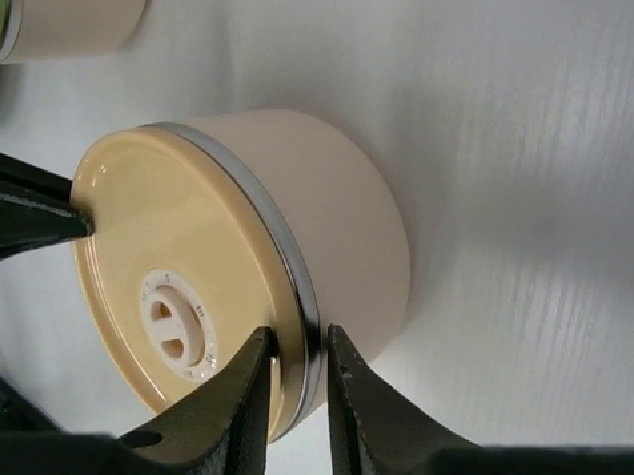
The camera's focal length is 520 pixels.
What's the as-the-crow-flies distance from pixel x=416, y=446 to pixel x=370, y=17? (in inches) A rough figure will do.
6 in

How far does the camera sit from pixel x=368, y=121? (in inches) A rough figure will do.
7 in

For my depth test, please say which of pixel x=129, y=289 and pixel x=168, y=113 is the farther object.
pixel x=168, y=113

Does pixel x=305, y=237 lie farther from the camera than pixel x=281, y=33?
no

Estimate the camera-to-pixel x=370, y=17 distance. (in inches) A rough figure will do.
7 in

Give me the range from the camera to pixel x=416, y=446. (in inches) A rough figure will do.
3 in

